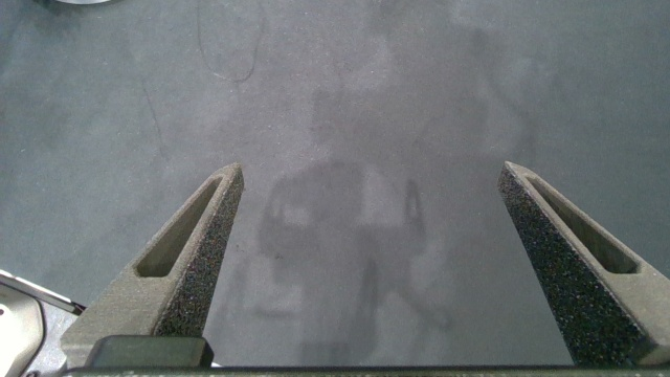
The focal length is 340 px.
**Give the depth of point x=620, y=62 relative to the camera. (Unit: centimeters) A rough figure will do. Number only.**
27

**From the camera, how far is point x=365, y=227 in centimeters? A rough figure will do. Number only.**
27

**distance point x=343, y=182 and point x=620, y=62
(Unit: centimeters) A rough figure will do. Number only.**
24

